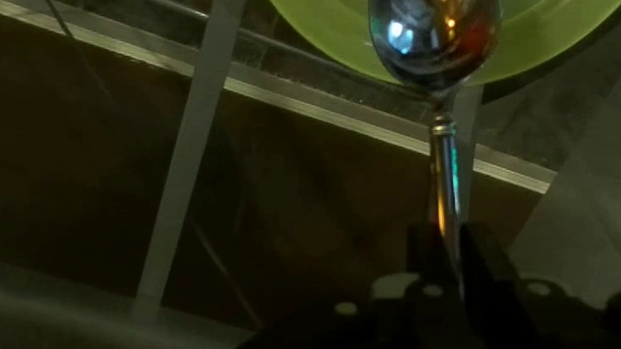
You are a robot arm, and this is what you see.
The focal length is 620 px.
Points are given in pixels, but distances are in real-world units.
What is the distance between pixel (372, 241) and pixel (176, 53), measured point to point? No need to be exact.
50 centimetres
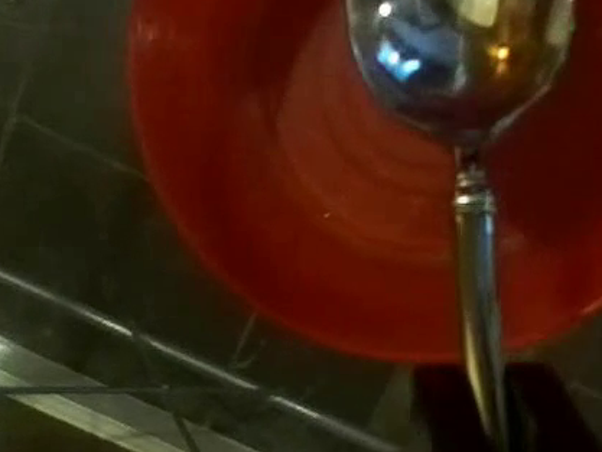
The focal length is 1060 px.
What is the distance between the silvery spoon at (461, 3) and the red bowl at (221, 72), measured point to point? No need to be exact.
9 centimetres
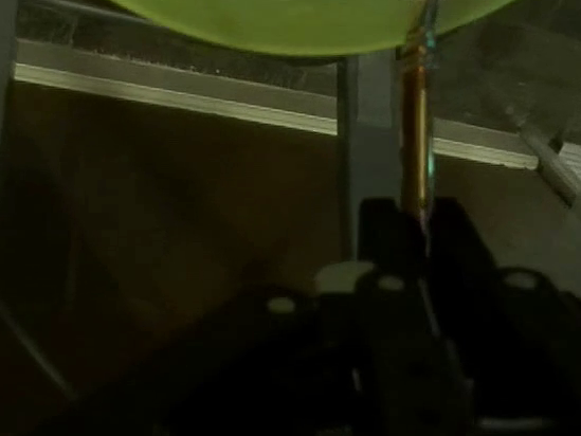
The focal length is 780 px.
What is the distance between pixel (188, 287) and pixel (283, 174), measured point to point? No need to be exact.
23 centimetres
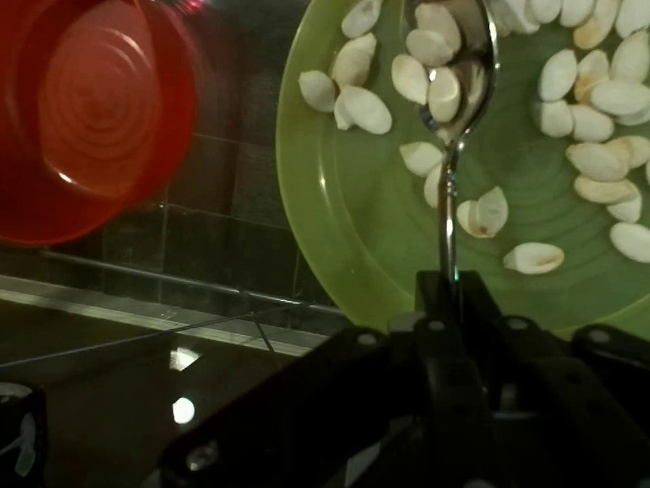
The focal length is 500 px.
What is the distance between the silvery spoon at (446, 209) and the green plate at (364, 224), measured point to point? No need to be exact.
5 centimetres
